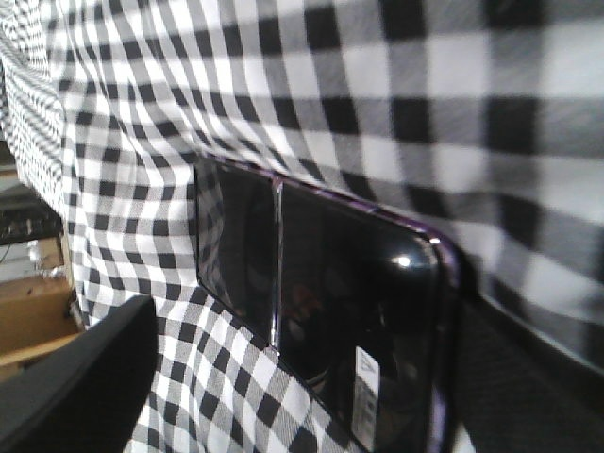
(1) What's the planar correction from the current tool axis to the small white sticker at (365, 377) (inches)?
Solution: right 0.7 inches and down 0.9 inches
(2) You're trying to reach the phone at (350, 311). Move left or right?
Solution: right
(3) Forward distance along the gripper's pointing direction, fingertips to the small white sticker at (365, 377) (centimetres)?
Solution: 1.0 centimetres
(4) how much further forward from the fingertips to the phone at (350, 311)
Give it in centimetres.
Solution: 1.9 centimetres
